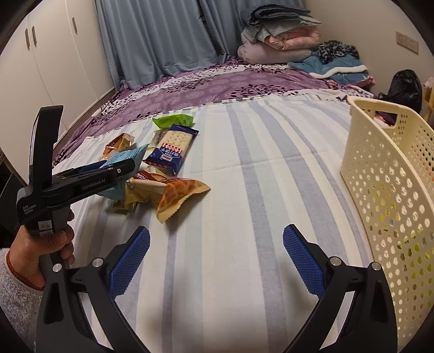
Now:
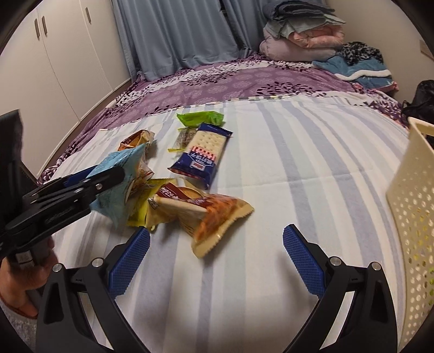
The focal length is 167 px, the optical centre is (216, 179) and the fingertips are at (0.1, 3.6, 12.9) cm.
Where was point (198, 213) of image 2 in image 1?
[161, 188]
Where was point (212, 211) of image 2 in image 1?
[171, 186]
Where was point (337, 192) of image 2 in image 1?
[286, 171]
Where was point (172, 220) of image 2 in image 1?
[146, 201]
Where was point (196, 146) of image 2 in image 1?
[166, 143]
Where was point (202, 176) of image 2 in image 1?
[170, 165]
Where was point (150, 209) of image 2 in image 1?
[128, 189]
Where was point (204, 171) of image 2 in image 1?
[171, 162]
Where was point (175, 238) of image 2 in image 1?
[148, 216]
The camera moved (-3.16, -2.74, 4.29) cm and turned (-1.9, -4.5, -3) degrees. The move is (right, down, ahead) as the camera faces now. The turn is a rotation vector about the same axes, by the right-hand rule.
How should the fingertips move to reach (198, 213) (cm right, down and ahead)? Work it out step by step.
Match in image 1: (161, 188)
Lens distortion: small
Corrected for the turn = (161, 188) rotated by (1.9, 4.5, 3) degrees = (175, 180)
Parallax in y = 180 - 213 = -33 px
Pixels from centre = 180 - 179 = 1 px
Depth = (focal length * move down - pixels from centre * move ahead) / parallax = (167 * (-2.74) - 1 * 4.29) / (-33) = (-457.58 - 4.29) / (-33) = -461.87 / (-33) = 14.0 cm
Right of the camera = (x - centre x) * depth / focal length = (198 - 216) * 14.0 / 167 = -1.5 cm
Down from the camera = (y - centre y) * depth / focal length = (213 - 179) * 14.0 / 167 = 2.9 cm
From the fingertips = (right, down, depth) - fingertips = (-1.5, 2.9, 14.0) - (0.1, 3.6, 12.9) = (-1.6, -0.7, 1.1) cm
If I closed now, would that point be between the fingertips? maybe
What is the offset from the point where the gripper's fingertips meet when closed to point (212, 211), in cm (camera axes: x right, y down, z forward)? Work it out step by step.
Match in image 1: (171, 186)
Lens distortion: small
Corrected for the turn = (171, 186) rotated by (1.9, 4.5, 3) degrees = (185, 178)
Parallax in y = 178 - 211 = -33 px
Pixels from centre = 178 - 179 = -1 px
Depth = (focal length * move down - pixels from centre * move ahead) / parallax = (167 * (-2.74) - (-1) * 4.29) / (-33) = (-457.58 - (-4.29)) / (-33) = -453.29 / (-33) = 13.7 cm
Right of the camera = (x - centre x) * depth / focal length = (212 - 216) * 13.7 / 167 = -0.3 cm
Down from the camera = (y - centre y) * depth / focal length = (211 - 179) * 13.7 / 167 = 2.6 cm
From the fingertips = (right, down, depth) - fingertips = (-0.3, 2.6, 13.7) - (0.1, 3.6, 12.9) = (-0.4, -1.0, 0.8) cm
If I closed now, would that point be between the fingertips? maybe
